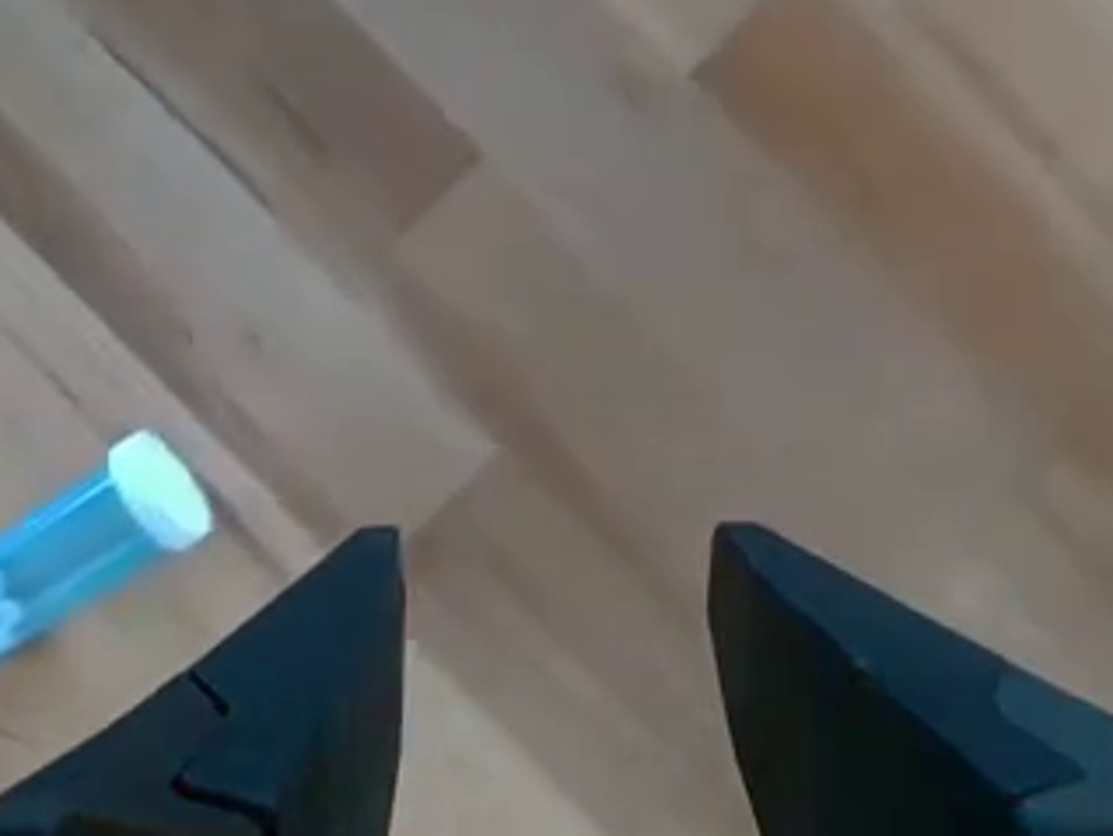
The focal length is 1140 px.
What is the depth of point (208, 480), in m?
0.26
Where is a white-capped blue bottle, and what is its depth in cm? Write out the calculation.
Pixel: (131, 515)
Endpoints: (28, 519), (84, 604)
Size in pixels = √((84 - 28)² + (604 - 519)²) = 102 px
Actual size ≈ 2.2 cm
Depth = focal length × actual size / size in pixels = 1140 × 2.2 / 102 = 24.6 cm
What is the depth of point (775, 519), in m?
0.26
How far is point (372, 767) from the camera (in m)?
0.09
